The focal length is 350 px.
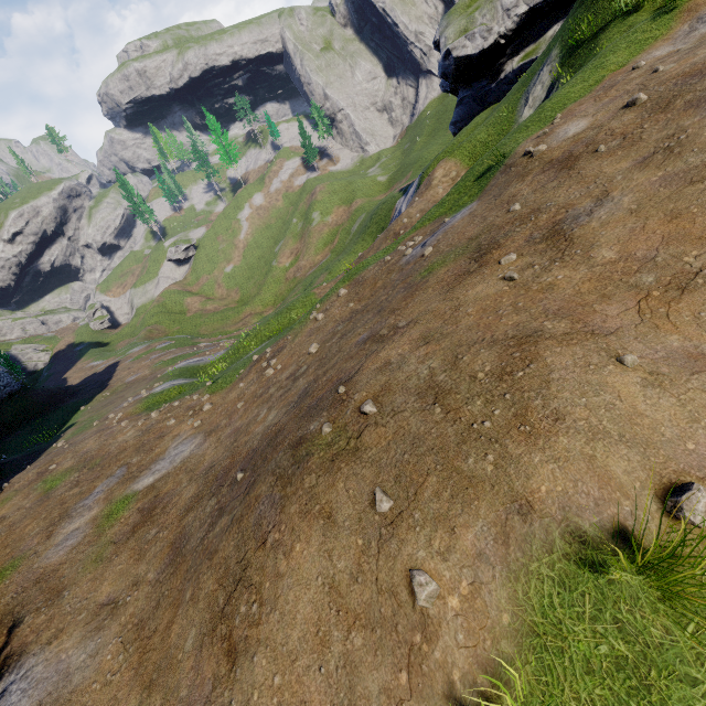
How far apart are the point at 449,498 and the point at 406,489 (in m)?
0.44

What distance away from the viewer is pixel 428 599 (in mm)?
2885

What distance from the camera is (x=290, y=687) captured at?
10.7 ft

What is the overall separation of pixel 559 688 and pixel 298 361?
786 cm

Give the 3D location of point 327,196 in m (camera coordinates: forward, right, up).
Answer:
(63.72, -4.68, 28.18)

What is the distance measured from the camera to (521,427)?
3.33 meters

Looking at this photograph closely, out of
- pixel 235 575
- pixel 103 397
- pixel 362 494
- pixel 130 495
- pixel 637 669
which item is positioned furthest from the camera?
pixel 103 397

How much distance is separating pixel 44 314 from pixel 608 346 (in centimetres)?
10123

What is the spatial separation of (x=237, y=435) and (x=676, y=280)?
8.24 m

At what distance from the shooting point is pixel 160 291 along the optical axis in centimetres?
7125

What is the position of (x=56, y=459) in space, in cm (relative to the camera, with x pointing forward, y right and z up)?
(1359, -1140, -410)

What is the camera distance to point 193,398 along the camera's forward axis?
520 inches

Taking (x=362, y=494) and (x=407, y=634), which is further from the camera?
(x=362, y=494)

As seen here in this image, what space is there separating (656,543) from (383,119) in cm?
8975

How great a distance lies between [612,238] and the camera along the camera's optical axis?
5.14m

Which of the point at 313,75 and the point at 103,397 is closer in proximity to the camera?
the point at 103,397

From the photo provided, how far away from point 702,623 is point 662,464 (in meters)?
1.04

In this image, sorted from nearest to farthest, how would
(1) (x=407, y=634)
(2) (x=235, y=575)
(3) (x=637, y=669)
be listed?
(3) (x=637, y=669) < (1) (x=407, y=634) < (2) (x=235, y=575)

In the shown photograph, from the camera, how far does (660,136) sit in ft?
20.5

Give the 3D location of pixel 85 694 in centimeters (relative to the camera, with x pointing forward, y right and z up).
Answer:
(496, -376, -480)

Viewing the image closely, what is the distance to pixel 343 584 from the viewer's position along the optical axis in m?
3.37

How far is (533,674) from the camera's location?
254 centimetres

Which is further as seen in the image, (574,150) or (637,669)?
(574,150)
